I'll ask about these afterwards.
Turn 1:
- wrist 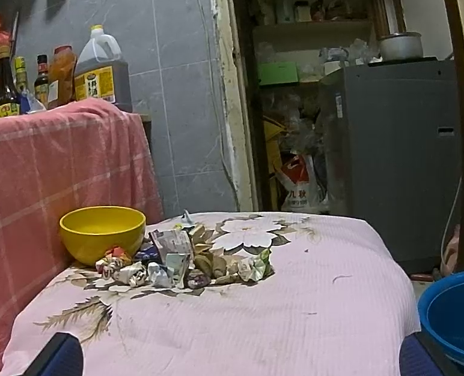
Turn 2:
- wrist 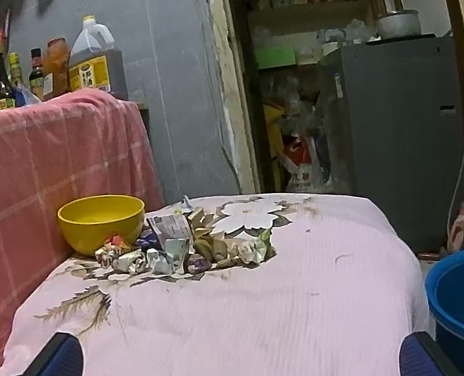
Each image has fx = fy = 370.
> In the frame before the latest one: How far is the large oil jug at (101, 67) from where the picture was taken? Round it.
82 cm
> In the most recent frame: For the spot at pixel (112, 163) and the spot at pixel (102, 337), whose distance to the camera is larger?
The spot at pixel (112, 163)
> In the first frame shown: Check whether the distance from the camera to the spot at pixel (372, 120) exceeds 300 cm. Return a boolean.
False
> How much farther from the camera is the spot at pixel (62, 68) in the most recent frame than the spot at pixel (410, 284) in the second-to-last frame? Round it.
47 cm
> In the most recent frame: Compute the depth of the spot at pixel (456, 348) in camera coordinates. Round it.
34 cm
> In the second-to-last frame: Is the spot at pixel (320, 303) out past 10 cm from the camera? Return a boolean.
True
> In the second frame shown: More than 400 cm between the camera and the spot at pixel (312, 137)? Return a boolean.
False
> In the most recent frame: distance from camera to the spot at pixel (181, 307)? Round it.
34 cm
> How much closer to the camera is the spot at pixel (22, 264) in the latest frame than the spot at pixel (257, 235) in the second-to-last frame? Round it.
9 cm
